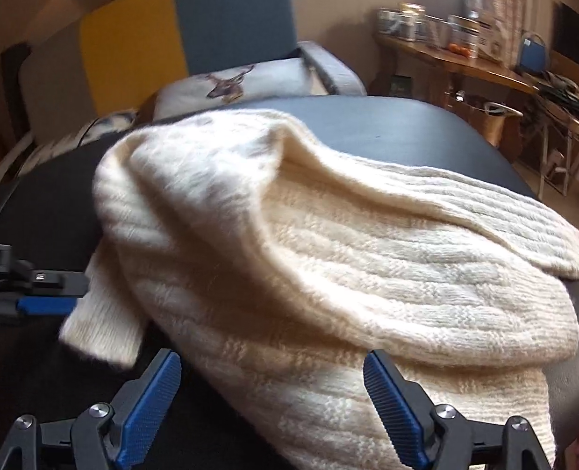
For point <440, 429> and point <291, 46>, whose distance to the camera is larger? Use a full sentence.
Looking at point <440, 429> and point <291, 46>, the one further back is point <291, 46>.
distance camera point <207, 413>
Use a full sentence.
The distance from the camera to point <207, 413> comes out to 151 mm.
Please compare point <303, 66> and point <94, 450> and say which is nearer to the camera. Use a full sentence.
Between point <303, 66> and point <94, 450>, the one closer to the camera is point <94, 450>.
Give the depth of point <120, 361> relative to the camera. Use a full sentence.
Along the camera's viewing axis, point <120, 361> is 163 mm out.
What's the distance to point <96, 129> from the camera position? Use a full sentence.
As far as I can tell, point <96, 129> is 728 mm from the camera.
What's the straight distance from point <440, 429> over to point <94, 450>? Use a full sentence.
The straight-line distance between point <440, 429> and point <94, 450> is 95 mm.
